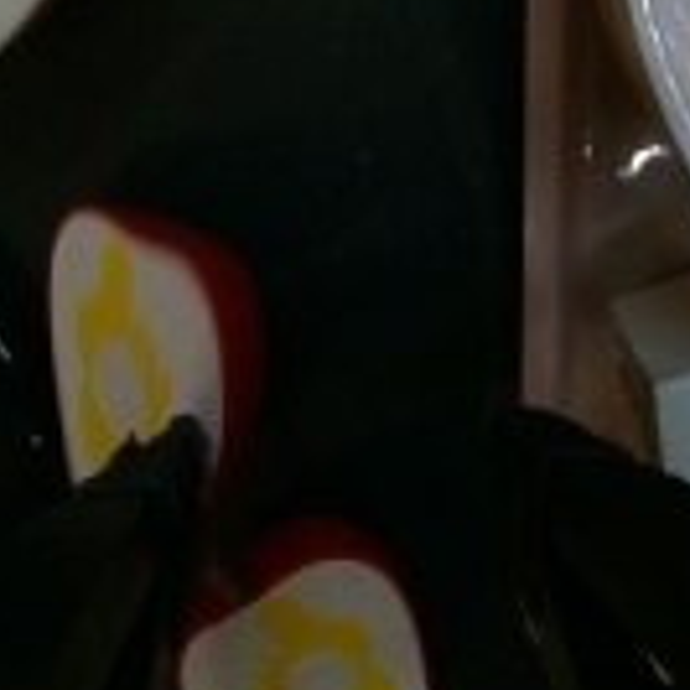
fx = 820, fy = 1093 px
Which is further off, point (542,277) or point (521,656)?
Point (521,656).
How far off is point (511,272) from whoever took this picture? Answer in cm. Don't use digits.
Eighteen centimetres.
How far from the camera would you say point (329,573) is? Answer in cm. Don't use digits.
Eighteen centimetres.
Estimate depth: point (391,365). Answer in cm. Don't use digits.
Nineteen centimetres.
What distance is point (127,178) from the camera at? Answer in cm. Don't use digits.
Eighteen centimetres.
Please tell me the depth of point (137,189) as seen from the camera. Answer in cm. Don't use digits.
Eighteen centimetres.
